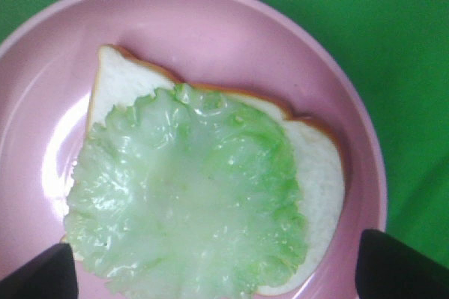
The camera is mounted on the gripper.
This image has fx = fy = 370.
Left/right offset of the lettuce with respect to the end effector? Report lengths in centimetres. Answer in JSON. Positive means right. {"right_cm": -1.0}
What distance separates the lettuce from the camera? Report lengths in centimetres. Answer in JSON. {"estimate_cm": 17.9}
